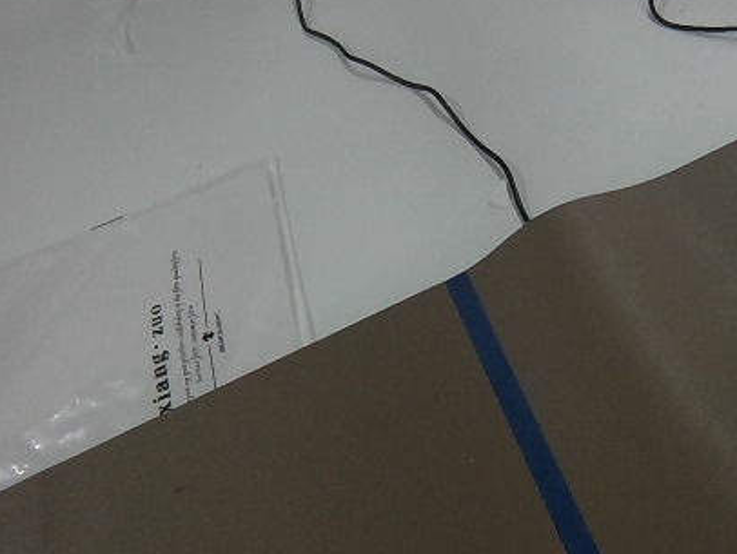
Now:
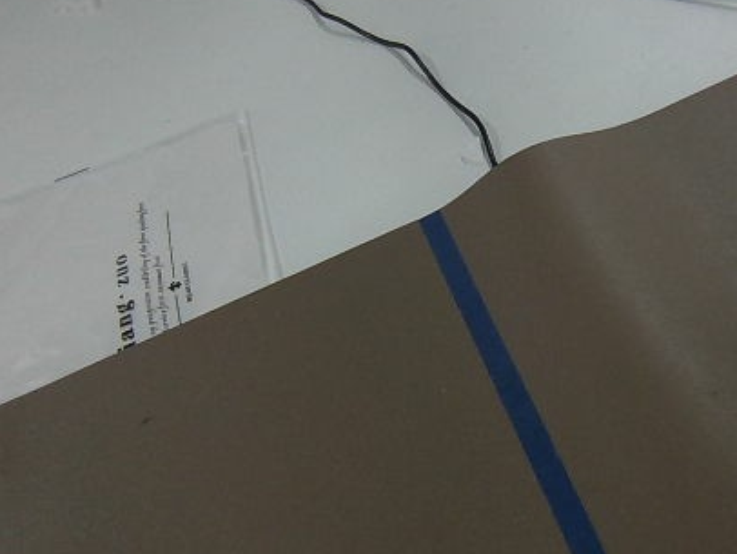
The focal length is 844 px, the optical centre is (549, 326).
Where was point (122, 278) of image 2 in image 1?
[157, 328]
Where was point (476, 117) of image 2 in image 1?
[502, 160]
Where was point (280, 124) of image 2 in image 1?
[309, 169]
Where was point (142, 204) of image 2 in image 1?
[175, 252]
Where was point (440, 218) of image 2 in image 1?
[466, 280]
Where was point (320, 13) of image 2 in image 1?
[347, 56]
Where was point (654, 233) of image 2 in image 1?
[681, 295]
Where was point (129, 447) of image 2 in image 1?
[164, 517]
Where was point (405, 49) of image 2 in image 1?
[431, 92]
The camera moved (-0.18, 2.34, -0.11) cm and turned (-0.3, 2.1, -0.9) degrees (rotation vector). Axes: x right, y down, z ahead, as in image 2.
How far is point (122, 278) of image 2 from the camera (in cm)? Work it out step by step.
In image 1: (157, 328)
Lens distortion: small
With the camera's turn undone = (157, 328) rotated by (0.3, -2.1, 0.9) degrees = (119, 317)
Disparity in y = 317 - 278 = 39 px
Pixels from centre = 317 - 326 = -9 px
Depth = (focal length * move down - pixels from centre * move ahead) / disparity = (844 * 2.34 - (-9) * (-0.11)) / 39 = (1974.96 - 0.99) / 39 = 1973.97 / 39 = 50.6 cm
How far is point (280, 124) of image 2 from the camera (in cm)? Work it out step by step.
In image 1: (309, 169)
Lens distortion: small
With the camera's turn undone = (309, 169) rotated by (0.3, -2.1, 0.9) degrees = (278, 159)
Disparity in y = 159 - 124 = 35 px
Pixels from centre = 159 - 326 = -167 px
Depth = (focal length * move down - pixels from centre * move ahead) / disparity = (844 * 2.34 - (-167) * (-0.11)) / 35 = (1974.96 - 18.37) / 35 = 1956.59 / 35 = 55.9 cm
